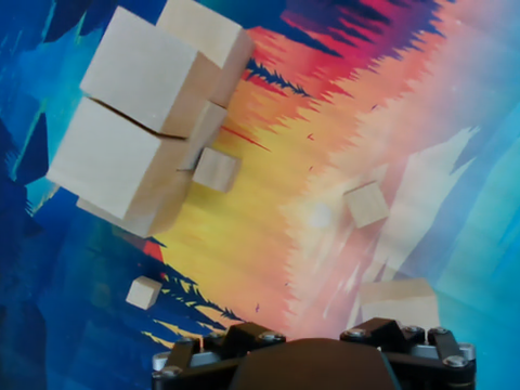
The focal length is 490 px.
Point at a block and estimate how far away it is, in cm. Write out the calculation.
Location: (152, 76)
Edge pixels: (98, 48), (202, 105)
Span in the image = √((202 − 98)² + (105 − 48)²) = 119 px
Real span ≈ 7.7 cm
Distance from the camera = focal length × real span ÷ span in the image = 490 × 7.7 ÷ 119 = 31.7 cm
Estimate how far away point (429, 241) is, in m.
0.434
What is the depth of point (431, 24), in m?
0.417
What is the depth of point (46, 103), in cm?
44.1
